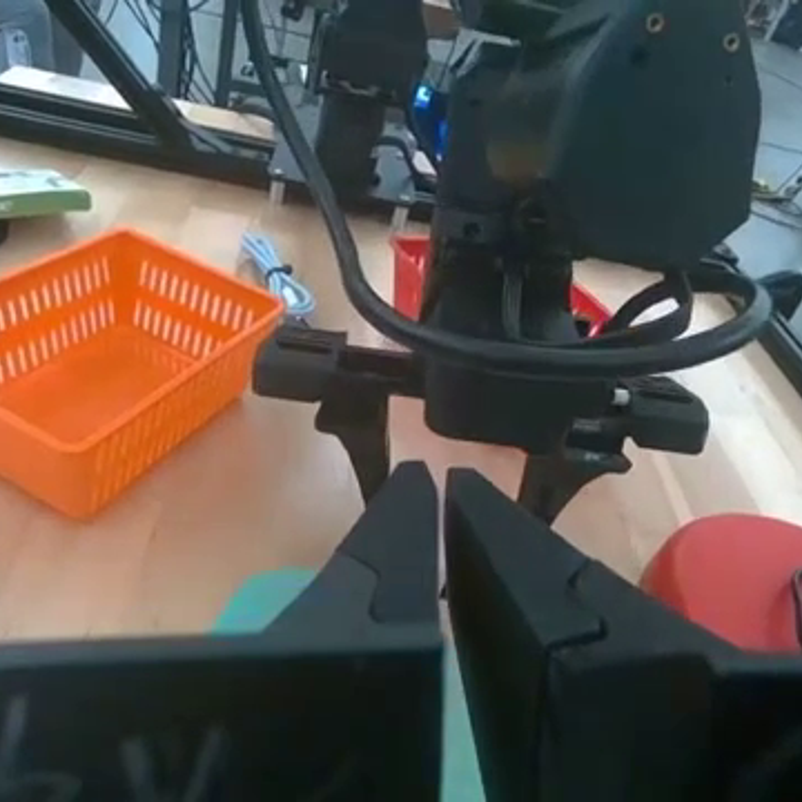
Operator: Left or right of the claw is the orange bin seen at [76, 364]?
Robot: left
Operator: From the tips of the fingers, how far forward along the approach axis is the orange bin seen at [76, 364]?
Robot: 27.4 cm
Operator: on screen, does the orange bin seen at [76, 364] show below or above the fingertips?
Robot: above
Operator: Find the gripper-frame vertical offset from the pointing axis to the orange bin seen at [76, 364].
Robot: 6.4 cm down
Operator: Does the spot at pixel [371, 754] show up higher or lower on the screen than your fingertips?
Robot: lower
